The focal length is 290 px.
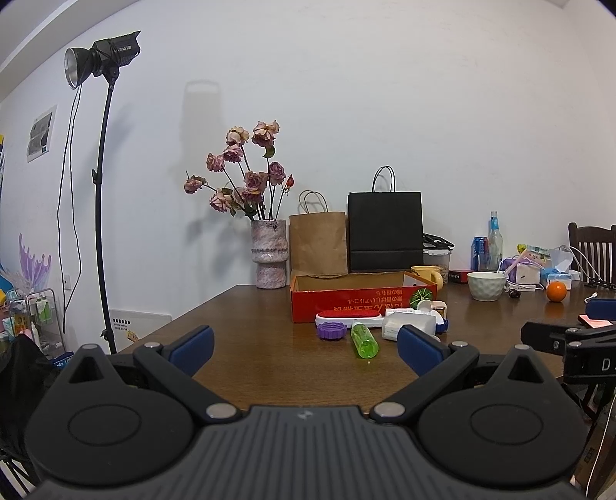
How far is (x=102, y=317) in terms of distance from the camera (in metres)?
1.231

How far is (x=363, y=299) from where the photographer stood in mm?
592

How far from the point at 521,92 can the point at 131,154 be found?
1.886 m

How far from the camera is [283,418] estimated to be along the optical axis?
57 mm

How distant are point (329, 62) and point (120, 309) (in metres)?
1.507

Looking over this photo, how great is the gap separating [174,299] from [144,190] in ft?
1.691

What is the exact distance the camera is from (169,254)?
1152 mm

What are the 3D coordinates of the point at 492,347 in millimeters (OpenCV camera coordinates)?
(308, 151, 387)

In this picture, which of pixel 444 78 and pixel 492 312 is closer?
pixel 492 312

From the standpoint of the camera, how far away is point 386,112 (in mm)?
994

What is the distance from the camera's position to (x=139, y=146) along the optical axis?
1.126 metres

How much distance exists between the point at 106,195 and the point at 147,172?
0.294 m

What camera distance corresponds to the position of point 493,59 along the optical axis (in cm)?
89.5

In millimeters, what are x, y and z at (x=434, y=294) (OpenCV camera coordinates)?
(285, 84, 597)

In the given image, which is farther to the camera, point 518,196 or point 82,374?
point 518,196

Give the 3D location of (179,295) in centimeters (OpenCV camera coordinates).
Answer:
(-55.8, 16.9, 116.4)

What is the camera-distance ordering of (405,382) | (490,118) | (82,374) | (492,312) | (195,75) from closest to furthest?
(82,374), (405,382), (492,312), (490,118), (195,75)

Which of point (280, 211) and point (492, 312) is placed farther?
point (280, 211)

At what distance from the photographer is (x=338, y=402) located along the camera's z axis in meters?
0.297

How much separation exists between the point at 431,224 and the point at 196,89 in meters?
1.164

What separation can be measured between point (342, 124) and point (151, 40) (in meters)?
1.196

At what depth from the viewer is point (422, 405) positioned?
0.061 meters

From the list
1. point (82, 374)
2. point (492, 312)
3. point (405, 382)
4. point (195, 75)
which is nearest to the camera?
point (82, 374)
